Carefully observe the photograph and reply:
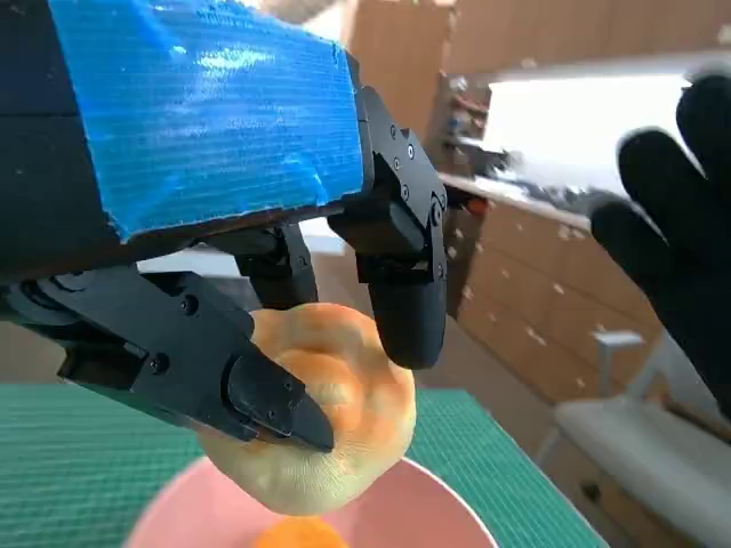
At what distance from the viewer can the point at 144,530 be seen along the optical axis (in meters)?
0.216

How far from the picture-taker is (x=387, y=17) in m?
3.254

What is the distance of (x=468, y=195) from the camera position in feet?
8.680

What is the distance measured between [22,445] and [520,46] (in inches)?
108.66

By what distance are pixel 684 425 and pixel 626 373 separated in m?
0.314

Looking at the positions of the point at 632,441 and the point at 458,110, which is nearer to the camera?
the point at 632,441

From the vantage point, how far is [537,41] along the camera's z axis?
2328 millimetres

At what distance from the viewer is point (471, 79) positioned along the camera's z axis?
9.425ft

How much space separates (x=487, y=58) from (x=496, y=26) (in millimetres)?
175

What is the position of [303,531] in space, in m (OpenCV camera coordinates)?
(-0.037, 0.153, 0.267)

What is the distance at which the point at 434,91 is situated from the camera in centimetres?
323.5

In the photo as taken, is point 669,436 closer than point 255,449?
No

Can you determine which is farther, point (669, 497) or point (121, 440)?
point (669, 497)

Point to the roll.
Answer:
(371, 417)

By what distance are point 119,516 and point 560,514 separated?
37.7 cm

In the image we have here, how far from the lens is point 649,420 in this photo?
3.904ft

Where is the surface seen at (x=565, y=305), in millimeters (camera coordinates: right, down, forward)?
(849, 120, 1879)

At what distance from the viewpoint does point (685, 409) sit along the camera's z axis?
126.8cm
